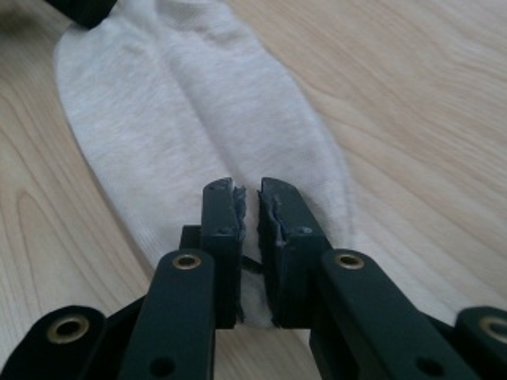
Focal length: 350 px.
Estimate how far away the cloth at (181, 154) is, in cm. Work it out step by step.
Physical size ~ 8.3 cm
Edge pixels: (108, 197), (297, 87)
Size in pixels = sqrt((297 - 108)**2 + (197 - 87)**2) = 219 px
Depth = focal length * physical size / size in pixels = 350 * 8.3 / 219 = 13.3 cm
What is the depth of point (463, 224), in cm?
11.1
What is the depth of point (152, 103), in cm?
14.8
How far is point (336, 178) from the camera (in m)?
0.102
